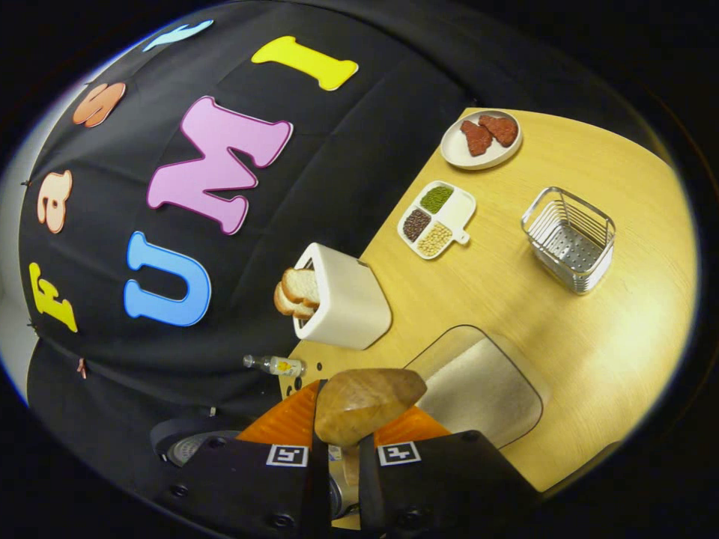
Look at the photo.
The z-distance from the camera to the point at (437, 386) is 32.1 cm.
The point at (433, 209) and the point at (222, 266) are 61.5 cm apart.
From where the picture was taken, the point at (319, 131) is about 55.0 cm away.
